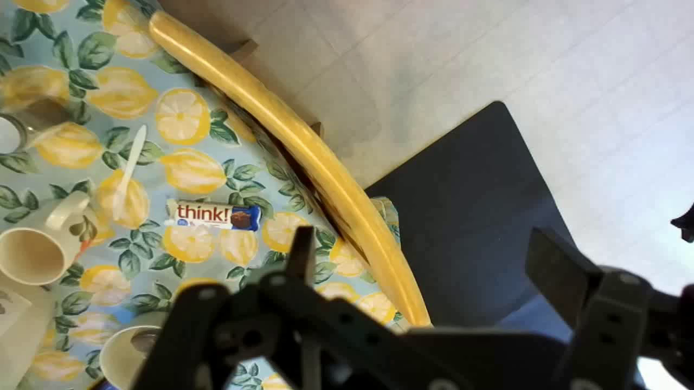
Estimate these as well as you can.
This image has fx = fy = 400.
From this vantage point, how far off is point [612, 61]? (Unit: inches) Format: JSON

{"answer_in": 52.9}

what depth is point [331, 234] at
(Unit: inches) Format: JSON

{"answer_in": 25.7}

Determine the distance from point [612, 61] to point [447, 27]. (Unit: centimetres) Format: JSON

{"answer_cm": 59.4}

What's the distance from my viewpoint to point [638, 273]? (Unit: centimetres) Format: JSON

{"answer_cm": 170.3}

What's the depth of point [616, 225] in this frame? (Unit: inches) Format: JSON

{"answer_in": 63.0}

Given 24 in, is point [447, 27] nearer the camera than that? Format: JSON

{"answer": false}

